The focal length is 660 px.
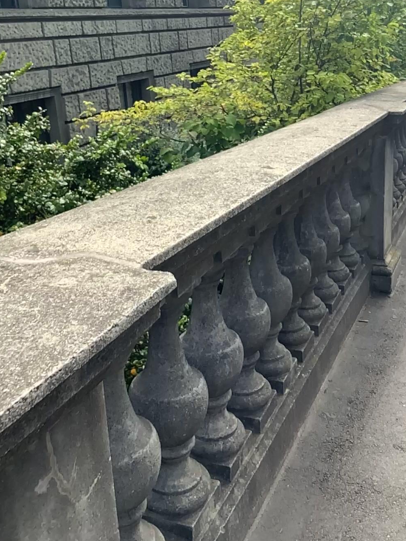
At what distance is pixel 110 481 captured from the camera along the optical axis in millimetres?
1136

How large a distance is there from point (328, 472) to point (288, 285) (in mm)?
664

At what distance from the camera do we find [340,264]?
3.24 meters

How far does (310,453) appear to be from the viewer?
2368mm

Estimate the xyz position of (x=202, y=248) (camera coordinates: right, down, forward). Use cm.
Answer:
(0, -5, 153)

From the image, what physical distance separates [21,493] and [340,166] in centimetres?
247

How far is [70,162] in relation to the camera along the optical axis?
285cm

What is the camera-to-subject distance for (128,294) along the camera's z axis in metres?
0.95

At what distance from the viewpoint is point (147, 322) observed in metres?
0.99

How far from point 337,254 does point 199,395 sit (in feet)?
5.70

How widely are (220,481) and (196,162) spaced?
90 cm

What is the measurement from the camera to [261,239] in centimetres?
218

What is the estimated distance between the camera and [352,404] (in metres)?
2.65

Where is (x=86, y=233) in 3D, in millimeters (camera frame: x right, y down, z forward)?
(-209, -67, 1180)

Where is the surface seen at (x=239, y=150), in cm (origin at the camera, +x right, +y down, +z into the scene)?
(12, -38, 207)

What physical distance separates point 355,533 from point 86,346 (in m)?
1.48

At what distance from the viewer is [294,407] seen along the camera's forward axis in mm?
2397
